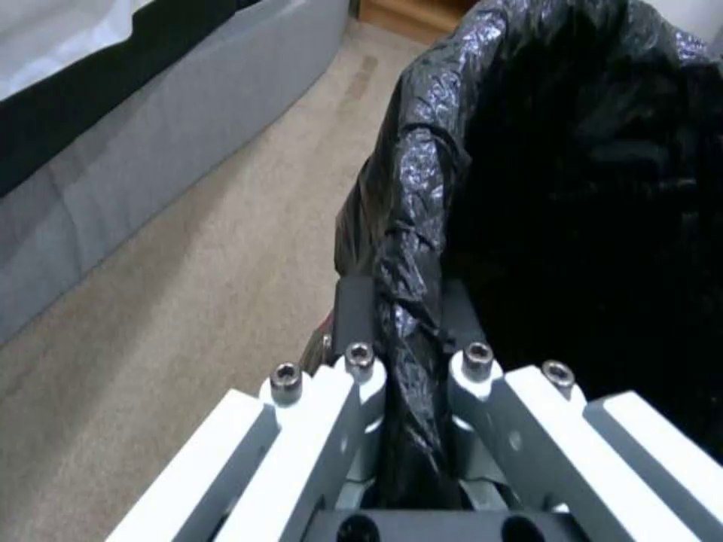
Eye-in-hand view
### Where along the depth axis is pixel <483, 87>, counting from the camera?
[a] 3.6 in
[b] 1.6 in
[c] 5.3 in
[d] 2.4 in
[c]

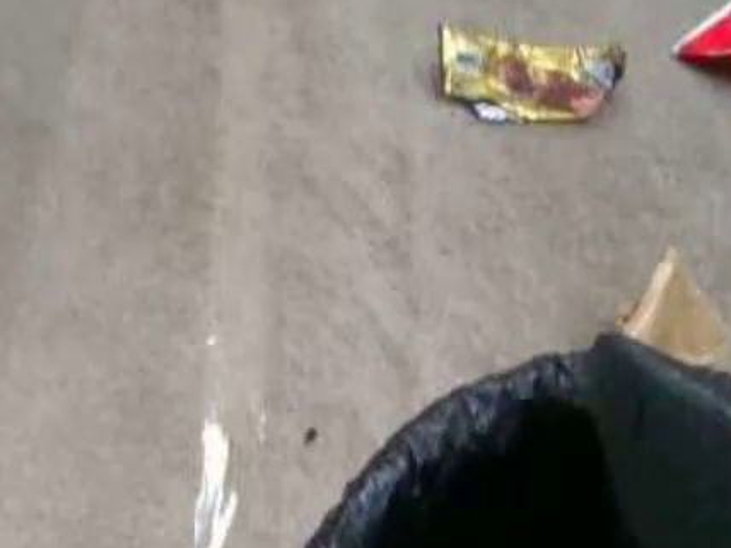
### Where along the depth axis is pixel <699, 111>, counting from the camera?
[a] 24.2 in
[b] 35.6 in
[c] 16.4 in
[b]

